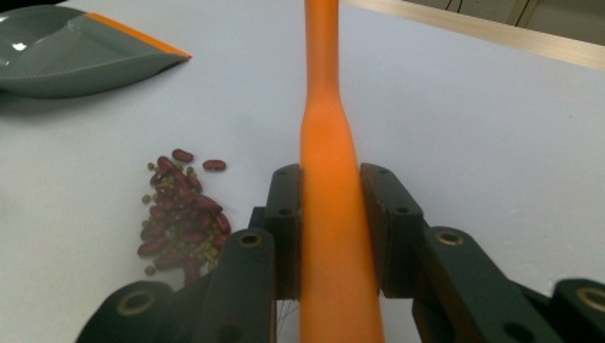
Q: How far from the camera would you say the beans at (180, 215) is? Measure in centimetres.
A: 18.0 centimetres
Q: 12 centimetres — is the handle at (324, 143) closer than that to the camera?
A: Yes
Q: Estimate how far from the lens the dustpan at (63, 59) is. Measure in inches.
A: 11.8 inches
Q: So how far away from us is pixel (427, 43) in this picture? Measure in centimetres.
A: 30.5 centimetres
